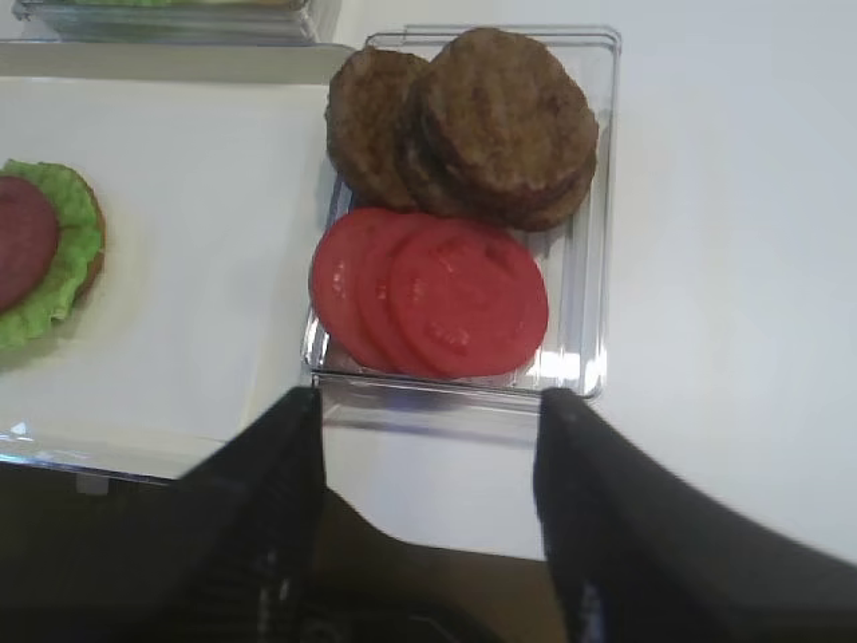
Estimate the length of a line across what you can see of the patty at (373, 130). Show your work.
Real size ≈ 8.0 cm
Opposite edges: (367, 202), (380, 50)
Apparent size = sqrt((380 - 367)^2 + (202 - 50)^2) = 153 px
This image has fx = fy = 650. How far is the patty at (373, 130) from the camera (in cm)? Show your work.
Depth = focal length * real size / apparent size = 650 * 8.0 / 153 = 34.0 cm
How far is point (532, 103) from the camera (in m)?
0.321
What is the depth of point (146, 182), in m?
0.396
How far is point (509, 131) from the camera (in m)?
0.312
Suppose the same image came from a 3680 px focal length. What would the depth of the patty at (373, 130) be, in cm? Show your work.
Depth = focal length * real size / apparent size = 3680 * 8.0 / 153 = 192.4 cm
